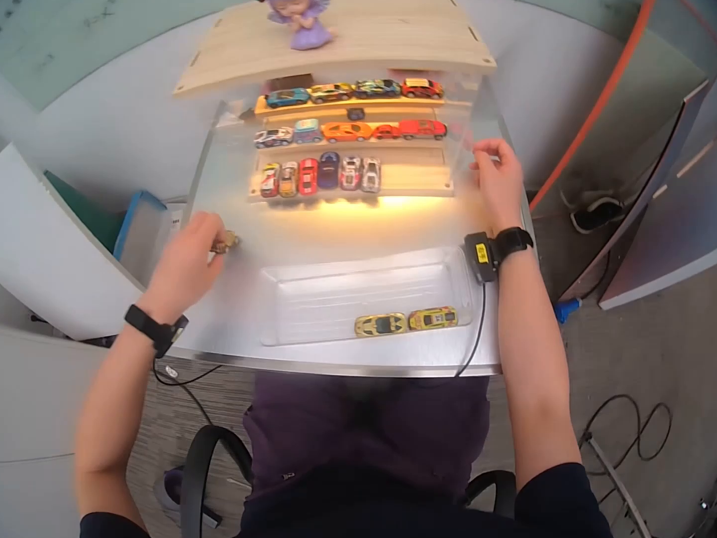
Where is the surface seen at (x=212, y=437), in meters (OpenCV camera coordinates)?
(-0.252, 0.297, 0.435)

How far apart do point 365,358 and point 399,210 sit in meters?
0.227

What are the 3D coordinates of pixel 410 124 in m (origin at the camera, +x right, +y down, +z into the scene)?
(0.080, -0.215, 0.418)

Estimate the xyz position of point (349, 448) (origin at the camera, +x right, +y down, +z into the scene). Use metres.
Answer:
(-0.010, 0.282, 0.425)

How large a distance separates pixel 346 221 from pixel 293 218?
8.3cm

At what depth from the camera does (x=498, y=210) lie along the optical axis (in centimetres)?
39.0

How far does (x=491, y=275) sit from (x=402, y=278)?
12.5cm

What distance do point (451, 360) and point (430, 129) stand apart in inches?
13.11

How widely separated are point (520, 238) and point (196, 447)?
0.608m

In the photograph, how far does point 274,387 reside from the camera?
0.441 m

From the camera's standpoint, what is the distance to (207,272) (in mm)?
363

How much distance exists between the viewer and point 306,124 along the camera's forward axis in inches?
16.47

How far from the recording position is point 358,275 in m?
0.428

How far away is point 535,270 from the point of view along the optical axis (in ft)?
1.173

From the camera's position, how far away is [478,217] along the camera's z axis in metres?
0.457

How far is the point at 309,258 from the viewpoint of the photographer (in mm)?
458

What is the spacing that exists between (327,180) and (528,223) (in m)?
0.324

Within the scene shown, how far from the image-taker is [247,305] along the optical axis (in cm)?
43.7
